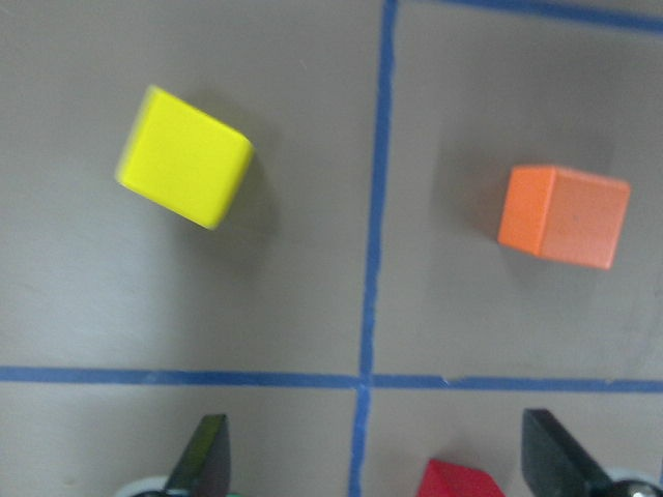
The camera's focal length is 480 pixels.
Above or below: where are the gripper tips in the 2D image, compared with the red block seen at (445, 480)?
above

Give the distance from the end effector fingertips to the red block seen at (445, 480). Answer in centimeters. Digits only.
19.5

